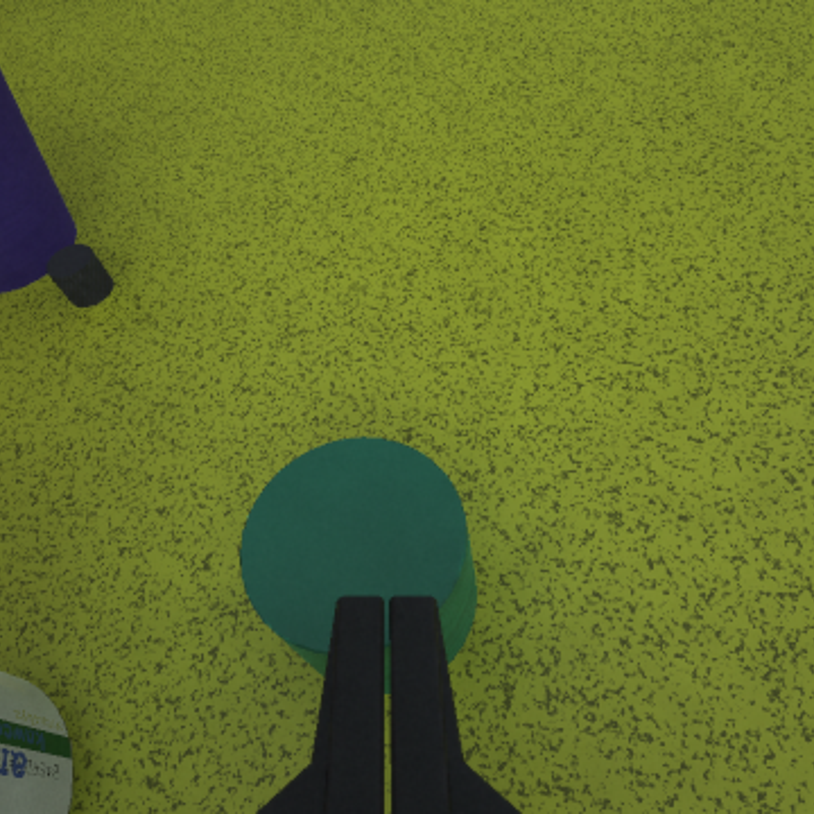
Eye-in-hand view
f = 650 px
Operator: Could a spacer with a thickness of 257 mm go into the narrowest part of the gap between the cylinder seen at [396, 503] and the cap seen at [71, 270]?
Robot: Nope
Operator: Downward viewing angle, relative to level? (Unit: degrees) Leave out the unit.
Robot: 55
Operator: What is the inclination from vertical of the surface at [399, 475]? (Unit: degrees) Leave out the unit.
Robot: 90
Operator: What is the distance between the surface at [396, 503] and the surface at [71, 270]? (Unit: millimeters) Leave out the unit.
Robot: 195
